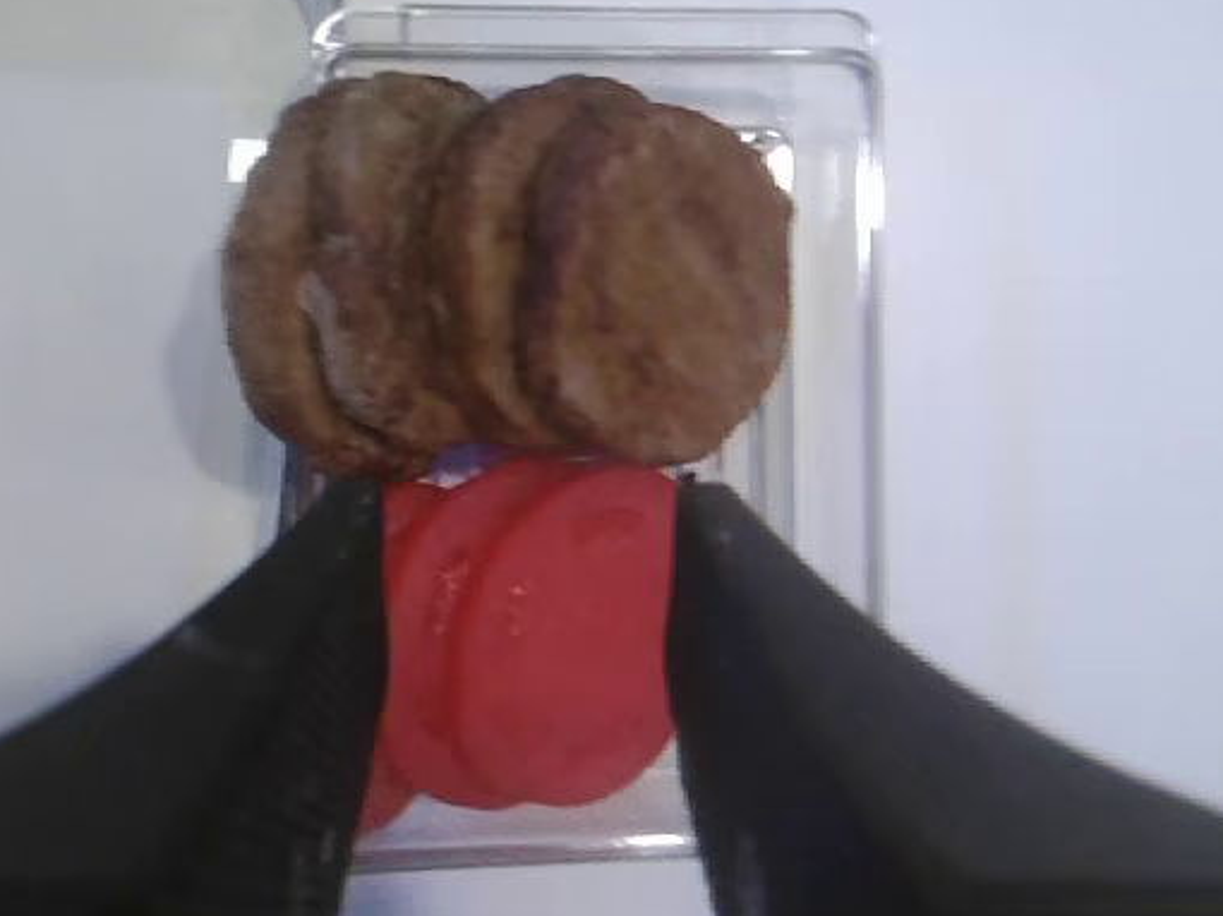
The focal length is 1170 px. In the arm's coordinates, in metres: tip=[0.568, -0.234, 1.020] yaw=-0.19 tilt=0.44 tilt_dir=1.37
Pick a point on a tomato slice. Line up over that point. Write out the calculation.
Tomato slice: pixel (562, 715)
Going straight down, the gripper lands at: (523, 479)
Offset right in the image ~ 0.010 m
Offset up in the image ~ -0.056 m
Image right, in the arm's axes = (cos(yaw), sin(yaw)) = (cos(-0.19), sin(-0.19)) = (0.982, -0.189)
Image up, in the arm's axes = (-sin(yaw), cos(yaw)) = (0.189, 0.982)
Move = offset right * image right + offset up * image up = 0.010 * (0.982, -0.189) + (-0.056) * (0.189, 0.982) = (-0.001, -0.057) m
New position = tip + move = (0.568, -0.234) + (-0.001, -0.057) = (0.567, -0.291) m
Distance to move = sqrt((-0.001)**2 + (-0.057)**2) = 0.057 m
Lined up already (within 0.02 m)? 0.057 >= 0.02, so no
